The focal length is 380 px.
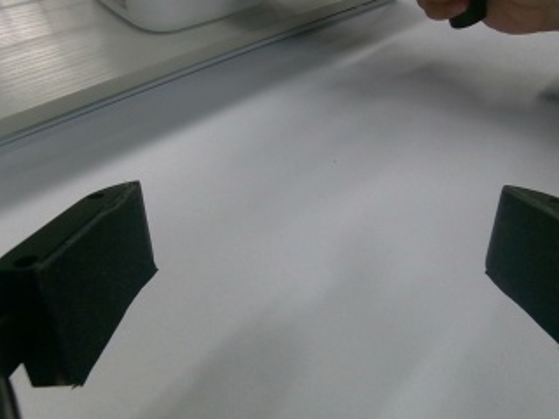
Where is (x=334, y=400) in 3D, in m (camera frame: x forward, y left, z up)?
(0.129, -0.019, -0.065)

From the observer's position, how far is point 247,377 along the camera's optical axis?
0.132 meters

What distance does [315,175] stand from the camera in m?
0.198

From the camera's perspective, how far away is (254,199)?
0.608 feet

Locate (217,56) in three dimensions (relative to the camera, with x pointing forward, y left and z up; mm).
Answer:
(254, 41, 102)

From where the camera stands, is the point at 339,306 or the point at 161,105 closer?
the point at 339,306

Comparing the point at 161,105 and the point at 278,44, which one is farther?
the point at 278,44

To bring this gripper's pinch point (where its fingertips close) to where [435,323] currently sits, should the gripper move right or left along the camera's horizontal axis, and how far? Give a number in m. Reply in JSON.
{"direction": "right", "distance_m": 0.048}

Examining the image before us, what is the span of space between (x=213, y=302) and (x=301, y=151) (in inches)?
3.92

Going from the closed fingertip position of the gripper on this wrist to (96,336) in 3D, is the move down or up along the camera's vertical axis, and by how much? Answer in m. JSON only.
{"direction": "down", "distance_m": 0.023}

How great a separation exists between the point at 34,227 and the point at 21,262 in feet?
0.396

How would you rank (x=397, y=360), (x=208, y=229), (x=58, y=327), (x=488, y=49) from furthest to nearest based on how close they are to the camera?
(x=488, y=49), (x=208, y=229), (x=397, y=360), (x=58, y=327)

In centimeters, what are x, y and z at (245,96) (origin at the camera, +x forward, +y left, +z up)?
(24.0, 2.1, 7.1)

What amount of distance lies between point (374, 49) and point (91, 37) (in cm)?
19.9

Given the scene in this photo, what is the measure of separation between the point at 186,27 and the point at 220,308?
19.6cm

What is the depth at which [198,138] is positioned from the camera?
211 millimetres

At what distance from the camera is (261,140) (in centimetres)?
21.4

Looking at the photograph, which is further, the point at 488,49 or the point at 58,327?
the point at 488,49

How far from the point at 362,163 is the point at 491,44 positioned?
203mm

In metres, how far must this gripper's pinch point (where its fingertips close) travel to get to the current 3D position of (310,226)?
0.066

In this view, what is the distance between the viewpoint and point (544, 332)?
0.148 m

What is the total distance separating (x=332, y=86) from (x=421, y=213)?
115 millimetres

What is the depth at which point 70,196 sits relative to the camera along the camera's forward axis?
18.0 cm

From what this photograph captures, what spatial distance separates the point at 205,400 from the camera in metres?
0.127

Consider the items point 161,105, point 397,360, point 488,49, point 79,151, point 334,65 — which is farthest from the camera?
point 488,49

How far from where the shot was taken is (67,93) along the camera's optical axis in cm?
20.3

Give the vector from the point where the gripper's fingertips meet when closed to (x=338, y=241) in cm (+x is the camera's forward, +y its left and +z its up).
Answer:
(6.1, -1.3, -1.3)
